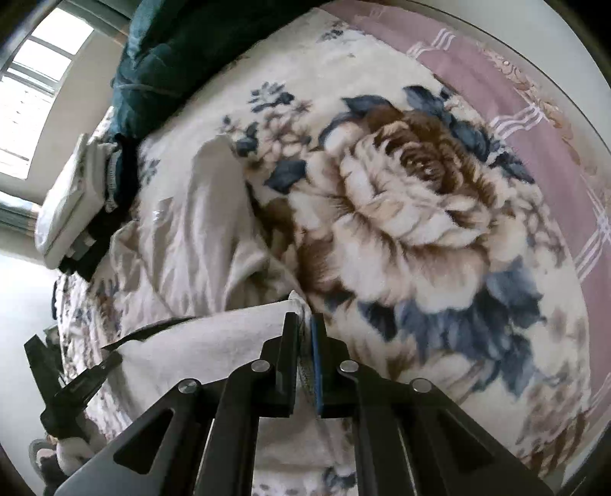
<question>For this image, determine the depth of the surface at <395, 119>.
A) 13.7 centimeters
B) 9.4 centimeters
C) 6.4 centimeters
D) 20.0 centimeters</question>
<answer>D</answer>
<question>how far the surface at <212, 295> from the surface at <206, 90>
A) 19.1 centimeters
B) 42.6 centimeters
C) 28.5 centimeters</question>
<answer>B</answer>
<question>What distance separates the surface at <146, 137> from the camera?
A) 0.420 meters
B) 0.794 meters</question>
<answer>A</answer>
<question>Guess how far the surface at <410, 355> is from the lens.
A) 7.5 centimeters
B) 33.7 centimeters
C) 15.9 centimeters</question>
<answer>C</answer>
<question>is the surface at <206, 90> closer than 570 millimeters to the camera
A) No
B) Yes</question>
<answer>B</answer>
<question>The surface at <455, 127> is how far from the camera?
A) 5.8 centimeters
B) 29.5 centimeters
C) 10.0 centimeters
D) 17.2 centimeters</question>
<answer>D</answer>
